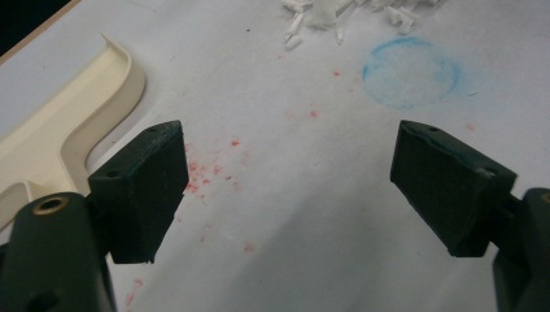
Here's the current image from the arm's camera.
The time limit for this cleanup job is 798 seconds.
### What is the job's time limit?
The time limit is 798 seconds.

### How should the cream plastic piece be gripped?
Grip it gently by its thin raised edge so it doesn't bend or slip.

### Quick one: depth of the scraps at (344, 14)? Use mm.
182 millimetres

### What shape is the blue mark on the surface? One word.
Ring

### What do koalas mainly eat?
Koalas mainly eat eucalyptus leaves.

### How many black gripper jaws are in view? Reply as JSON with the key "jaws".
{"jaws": 2}

